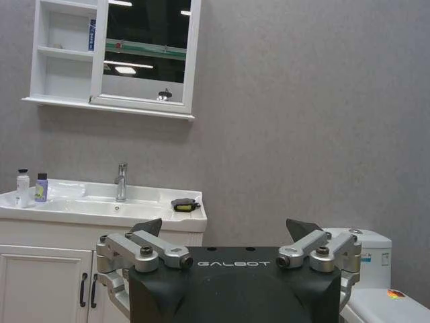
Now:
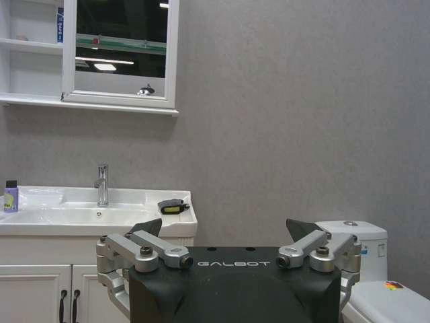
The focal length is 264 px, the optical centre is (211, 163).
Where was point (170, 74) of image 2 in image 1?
[188, 81]
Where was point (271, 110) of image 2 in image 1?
[282, 118]
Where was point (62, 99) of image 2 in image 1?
[90, 102]
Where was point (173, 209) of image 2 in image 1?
[184, 207]
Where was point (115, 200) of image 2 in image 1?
[132, 197]
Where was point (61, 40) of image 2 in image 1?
[92, 49]
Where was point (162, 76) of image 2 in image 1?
[180, 81]
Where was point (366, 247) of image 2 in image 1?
[370, 255]
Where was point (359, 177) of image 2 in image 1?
[366, 187]
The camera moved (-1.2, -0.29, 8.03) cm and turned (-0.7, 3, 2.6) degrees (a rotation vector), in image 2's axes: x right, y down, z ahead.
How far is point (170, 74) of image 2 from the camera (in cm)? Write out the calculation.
Same point in image 1: (188, 81)
Lens distortion: small
With the camera's turn undone = (188, 81) rotated by (0.7, -3, -2.6) degrees = (170, 78)
Disparity in y = 78 - 74 = 4 px, too small to triangulate
Estimated depth ≈ 114.5 cm
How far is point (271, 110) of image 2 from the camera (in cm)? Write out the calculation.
Same point in image 1: (282, 118)
Lens distortion: small
With the camera's turn undone = (282, 118) rotated by (0.7, -3, -2.6) degrees = (265, 112)
Disparity in x = 265 - 271 = -6 px, too small to triangulate
Estimated depth ≈ 131.9 cm
